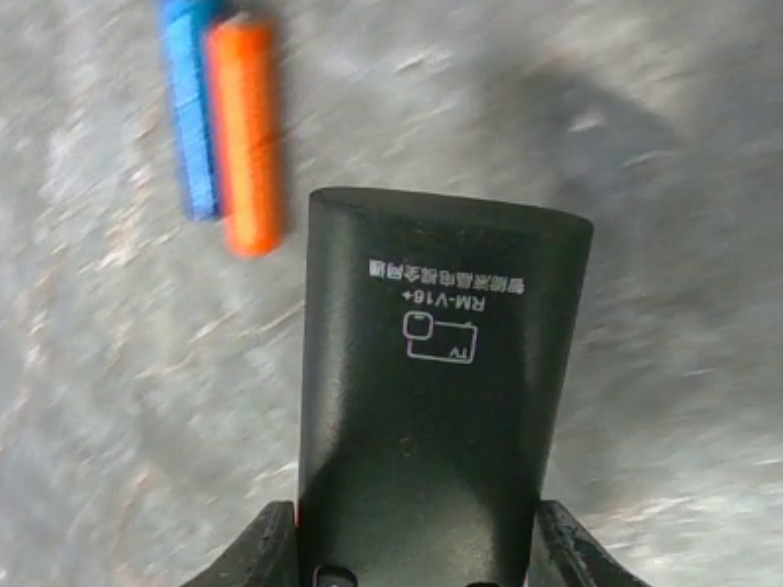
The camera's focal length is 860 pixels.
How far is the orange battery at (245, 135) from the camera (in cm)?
15.7
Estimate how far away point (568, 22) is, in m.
0.12
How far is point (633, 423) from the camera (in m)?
0.16
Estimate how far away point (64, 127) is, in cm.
19.1
